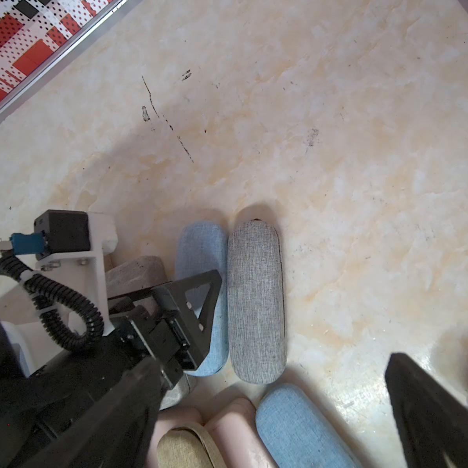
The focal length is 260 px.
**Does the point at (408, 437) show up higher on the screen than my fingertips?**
No.

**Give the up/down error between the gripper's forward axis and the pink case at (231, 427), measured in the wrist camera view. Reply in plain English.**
Nudge it 21.3 centimetres down.

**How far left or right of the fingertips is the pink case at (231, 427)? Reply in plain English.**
Around 4.4 centimetres left.

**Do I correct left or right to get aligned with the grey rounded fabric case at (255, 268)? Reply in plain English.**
That's left.

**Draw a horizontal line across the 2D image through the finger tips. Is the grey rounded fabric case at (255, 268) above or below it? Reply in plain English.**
The grey rounded fabric case at (255, 268) appears above the finger tips in the 2D image.

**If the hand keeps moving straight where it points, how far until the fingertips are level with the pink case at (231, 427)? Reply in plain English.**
10.0 centimetres or so.

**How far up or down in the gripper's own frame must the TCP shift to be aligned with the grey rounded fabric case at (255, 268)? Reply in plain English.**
Go 7.6 centimetres down.

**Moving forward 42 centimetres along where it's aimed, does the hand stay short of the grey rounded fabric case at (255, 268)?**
no

